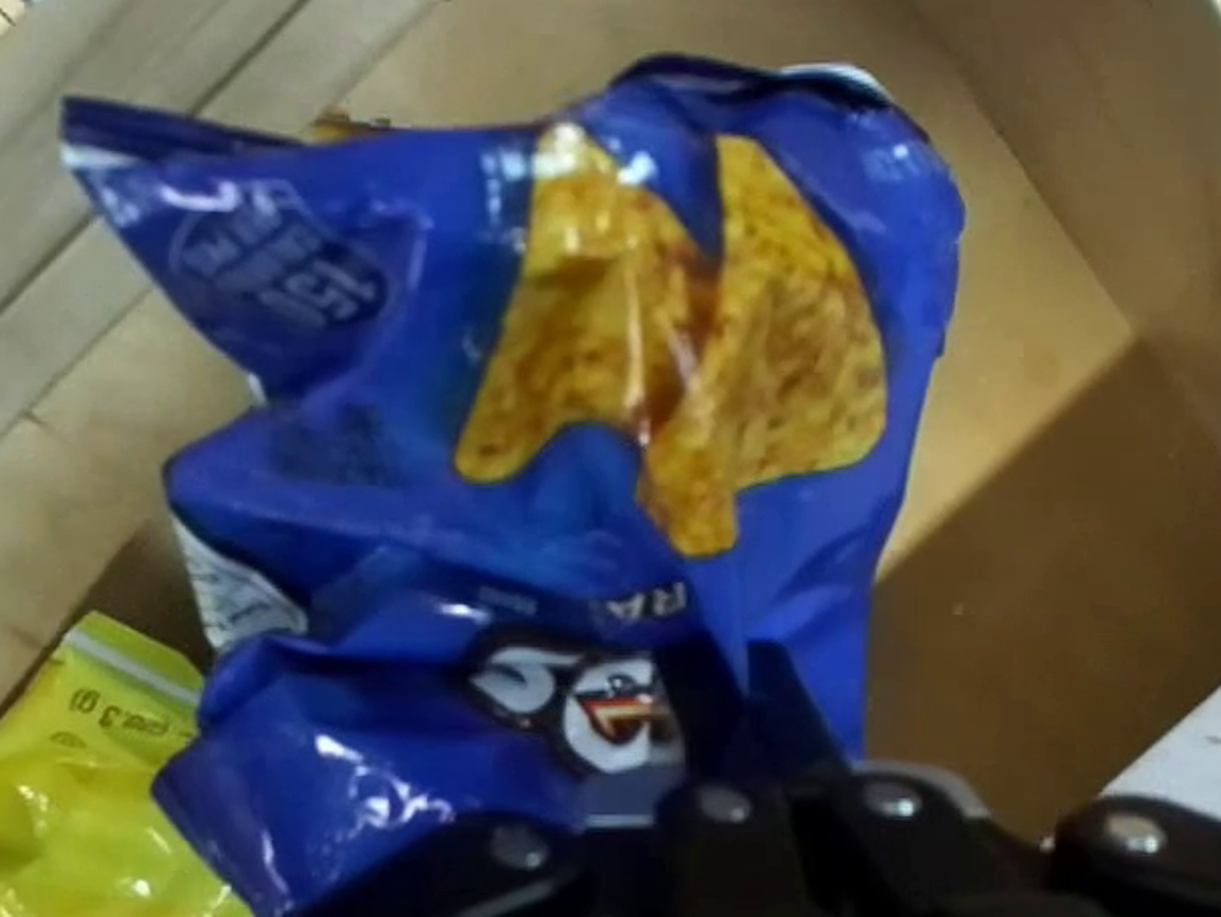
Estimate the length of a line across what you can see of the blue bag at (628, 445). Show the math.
Actual span ≈ 7.6 cm
Endpoints: (172, 512), (925, 403)
Apparent span = sqrt((925 - 172)^2 + (512 - 403)^2) = 761 px
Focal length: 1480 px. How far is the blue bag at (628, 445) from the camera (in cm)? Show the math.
Depth = focal length * actual span / apparent span = 1480 * 7.6 / 761 = 14.8 cm
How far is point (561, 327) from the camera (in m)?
0.130
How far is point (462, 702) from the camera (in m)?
0.154
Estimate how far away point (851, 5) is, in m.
0.279
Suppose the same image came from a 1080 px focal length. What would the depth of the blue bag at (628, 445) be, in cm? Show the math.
Depth = focal length * actual span / apparent span = 1080 * 7.6 / 761 = 10.8 cm
